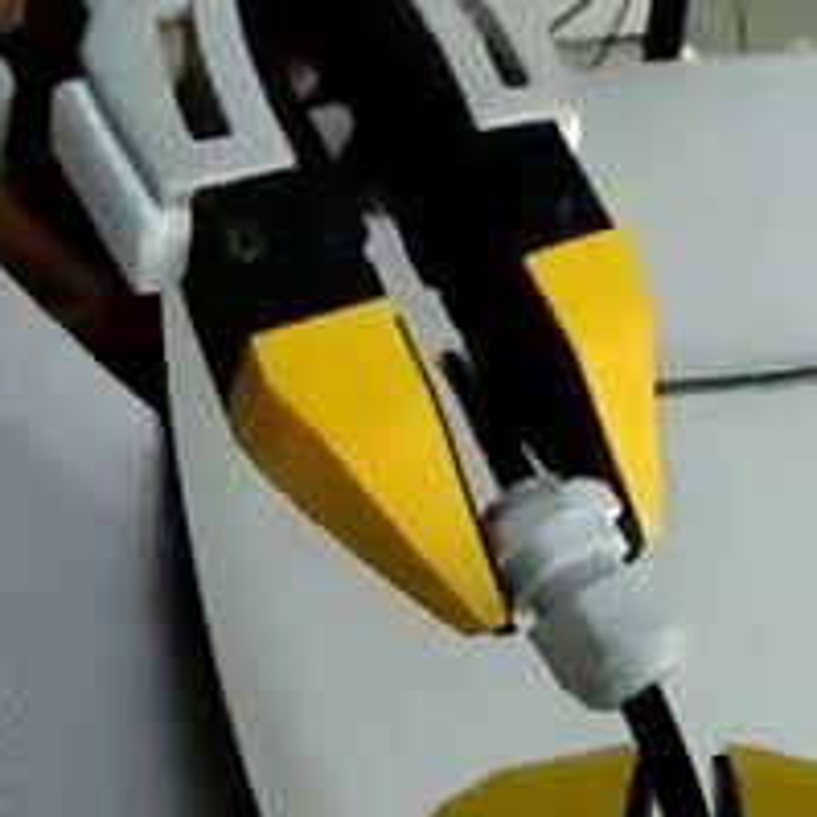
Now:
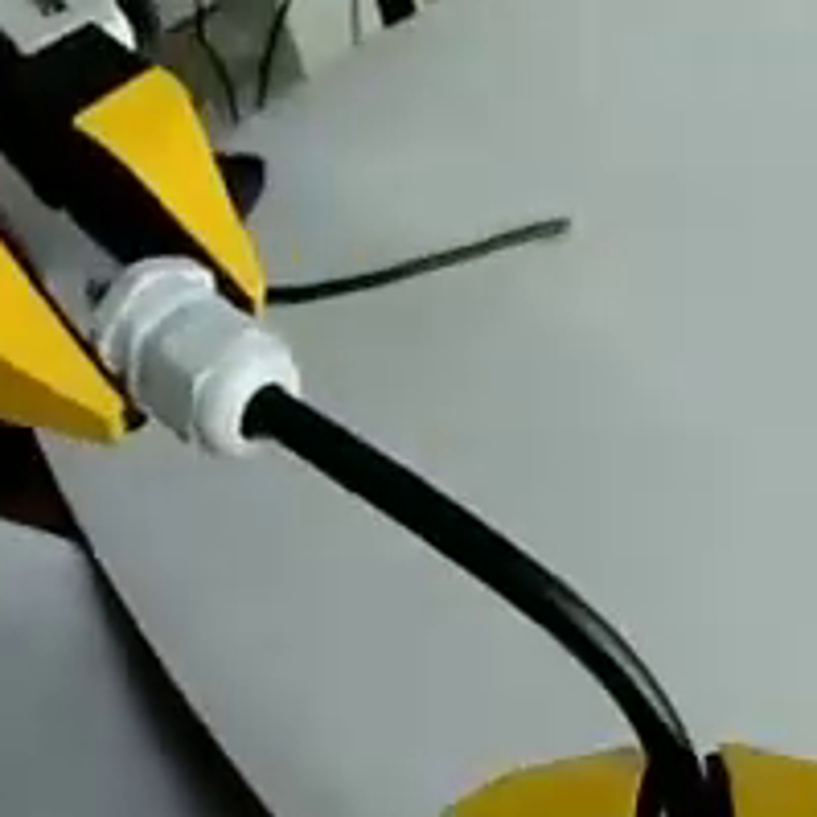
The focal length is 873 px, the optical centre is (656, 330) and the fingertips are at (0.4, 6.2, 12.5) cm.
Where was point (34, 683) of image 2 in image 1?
[72, 557]
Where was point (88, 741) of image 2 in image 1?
[99, 642]
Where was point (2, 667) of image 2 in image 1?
[48, 529]
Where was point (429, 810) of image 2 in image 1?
[420, 808]
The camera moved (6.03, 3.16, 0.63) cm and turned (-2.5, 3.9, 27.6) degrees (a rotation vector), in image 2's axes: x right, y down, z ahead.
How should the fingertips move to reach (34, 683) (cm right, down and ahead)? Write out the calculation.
In image 1: (72, 557)
Lens distortion: too large to triangulate
Depth ≈ 23.7 cm
Right of the camera ≈ -22.5 cm
Down from the camera ≈ 12.8 cm
Offset = (right, down, depth) - fingertips = (-22.5, 12.8, 23.7) - (0.4, 6.2, 12.5) = (-22.9, 6.6, 11.2) cm
Between the fingers? no
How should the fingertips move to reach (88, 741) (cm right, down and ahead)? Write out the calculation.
In image 1: (99, 642)
Lens distortion: too large to triangulate
Depth ≈ 23.6 cm
Right of the camera ≈ -20.2 cm
Down from the camera ≈ 14.6 cm
Offset = (right, down, depth) - fingertips = (-20.2, 14.6, 23.6) - (0.4, 6.2, 12.5) = (-20.6, 8.4, 11.1) cm
Between the fingers? no
